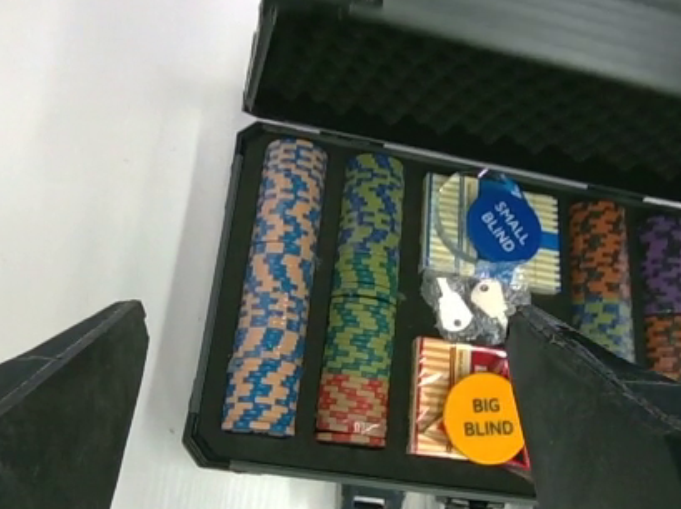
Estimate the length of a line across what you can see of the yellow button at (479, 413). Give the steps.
True span ≈ 4.8 cm
Edges: (471, 374), (491, 463)
Span in pixels = √((491 - 471)² + (463 - 374)²) = 91 px
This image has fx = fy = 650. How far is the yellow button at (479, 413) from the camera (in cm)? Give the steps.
Distance from the camera = focal length × true span / span in pixels = 650 × 4.8 / 91 = 34.3 cm
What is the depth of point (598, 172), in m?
0.415
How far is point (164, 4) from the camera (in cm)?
49.0
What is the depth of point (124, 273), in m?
0.416
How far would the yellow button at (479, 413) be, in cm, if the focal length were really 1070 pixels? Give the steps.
Distance from the camera = focal length × true span / span in pixels = 1070 × 4.8 / 91 = 56.4 cm
